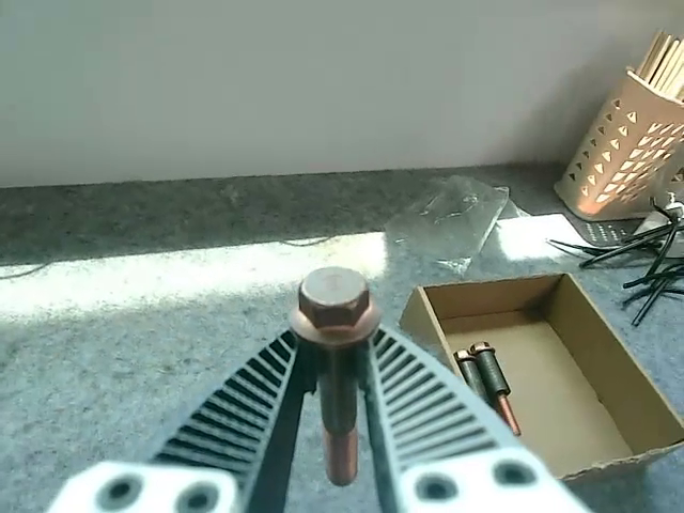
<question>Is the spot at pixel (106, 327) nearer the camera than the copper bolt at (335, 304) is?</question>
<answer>no</answer>
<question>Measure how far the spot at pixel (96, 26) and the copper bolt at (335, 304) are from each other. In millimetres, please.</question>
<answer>My estimate is 376 mm.</answer>
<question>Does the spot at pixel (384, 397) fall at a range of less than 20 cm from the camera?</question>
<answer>yes</answer>
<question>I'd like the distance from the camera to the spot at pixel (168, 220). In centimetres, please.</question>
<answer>About 44.8 cm from the camera.</answer>
